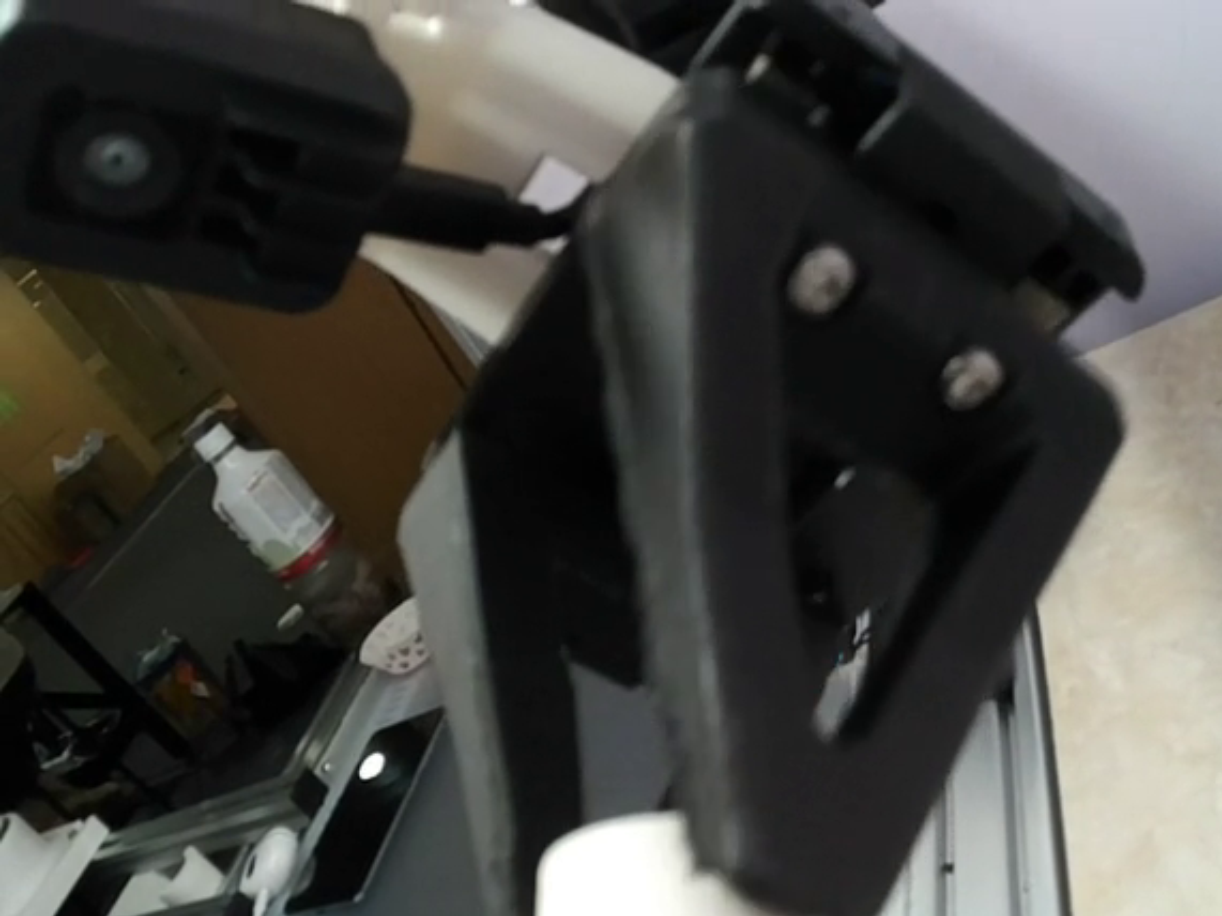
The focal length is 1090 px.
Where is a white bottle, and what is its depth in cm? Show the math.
Location: (268, 504)
Opposite edges: (204, 436), (313, 551)
Size in the image = sqrt((313 - 204)**2 + (551 - 436)**2) = 158 px
True size ~ 12.8 cm
Distance from the camera = focal length * true size / size in the image = 1090 * 12.8 / 158 = 88.3 cm
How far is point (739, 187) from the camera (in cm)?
10.3
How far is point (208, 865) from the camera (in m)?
0.738
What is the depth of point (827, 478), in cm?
14.9
